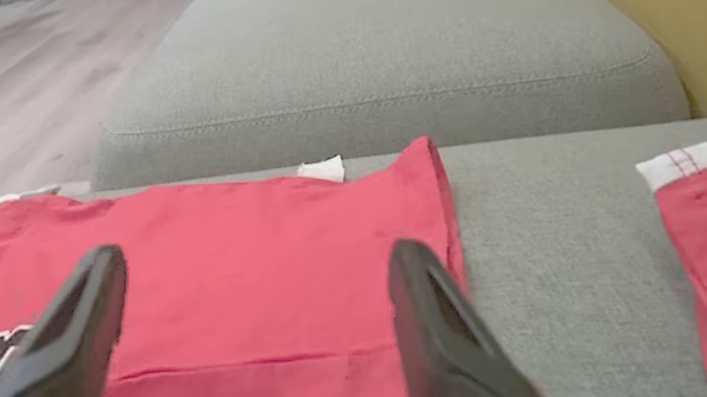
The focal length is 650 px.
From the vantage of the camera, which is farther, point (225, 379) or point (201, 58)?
point (201, 58)

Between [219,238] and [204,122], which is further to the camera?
[204,122]

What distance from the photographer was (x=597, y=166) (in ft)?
1.16

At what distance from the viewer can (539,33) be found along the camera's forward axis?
629 millimetres

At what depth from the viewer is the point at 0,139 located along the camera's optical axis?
1587 mm

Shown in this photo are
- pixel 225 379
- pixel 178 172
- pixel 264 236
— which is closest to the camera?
pixel 225 379

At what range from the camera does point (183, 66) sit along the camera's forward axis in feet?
2.21

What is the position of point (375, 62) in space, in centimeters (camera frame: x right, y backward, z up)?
(1.8, -61.6, 12.5)

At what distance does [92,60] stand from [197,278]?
6.982 feet

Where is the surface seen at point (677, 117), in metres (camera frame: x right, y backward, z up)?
(0.272, -0.603, 0.069)

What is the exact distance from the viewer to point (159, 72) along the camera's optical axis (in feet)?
2.25

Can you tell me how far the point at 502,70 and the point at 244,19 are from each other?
12.96 inches

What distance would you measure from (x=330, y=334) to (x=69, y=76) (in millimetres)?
2059

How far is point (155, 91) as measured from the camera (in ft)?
2.10

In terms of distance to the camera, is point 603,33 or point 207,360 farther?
point 603,33

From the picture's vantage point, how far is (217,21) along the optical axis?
0.80m

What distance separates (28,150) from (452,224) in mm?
1477

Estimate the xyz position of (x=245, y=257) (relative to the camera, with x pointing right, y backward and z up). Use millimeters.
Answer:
(-49, -292, -27)

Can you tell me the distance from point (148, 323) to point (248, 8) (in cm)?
63.5

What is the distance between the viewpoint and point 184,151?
59.1 cm

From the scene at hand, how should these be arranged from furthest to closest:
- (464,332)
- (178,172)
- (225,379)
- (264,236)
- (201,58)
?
(201,58) → (178,172) → (264,236) → (225,379) → (464,332)

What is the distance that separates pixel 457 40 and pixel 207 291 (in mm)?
434

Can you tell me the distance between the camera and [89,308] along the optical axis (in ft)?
0.29
